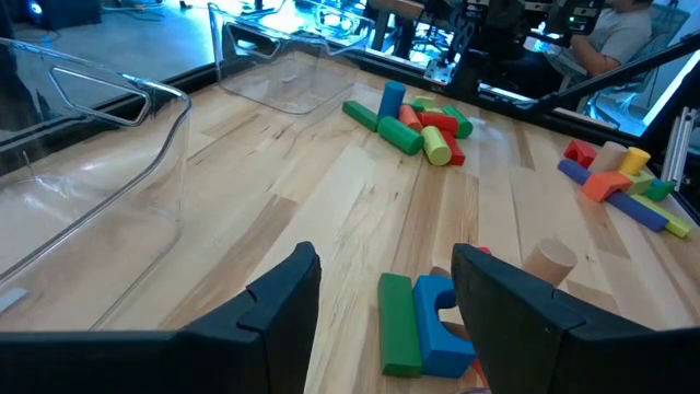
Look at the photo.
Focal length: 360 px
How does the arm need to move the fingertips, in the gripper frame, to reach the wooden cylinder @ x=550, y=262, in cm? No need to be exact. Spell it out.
Fourteen centimetres right, eight centimetres down, fourteen centimetres forward
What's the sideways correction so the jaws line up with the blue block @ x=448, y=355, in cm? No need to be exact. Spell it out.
Five centimetres right
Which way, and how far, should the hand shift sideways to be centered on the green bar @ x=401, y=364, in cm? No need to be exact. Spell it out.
Two centimetres right
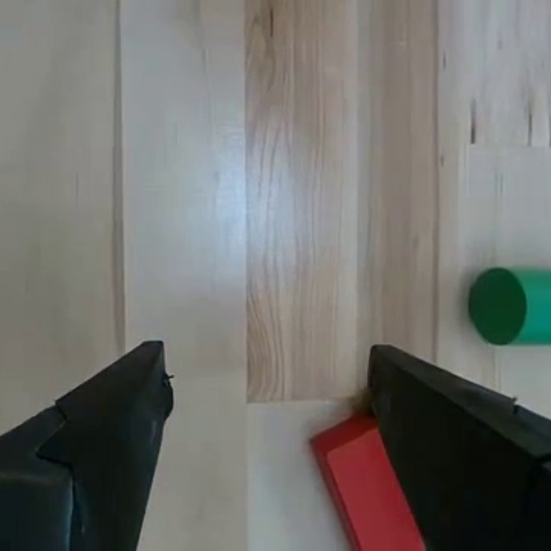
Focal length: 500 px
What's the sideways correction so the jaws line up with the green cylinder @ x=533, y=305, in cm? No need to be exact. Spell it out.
Ten centimetres right
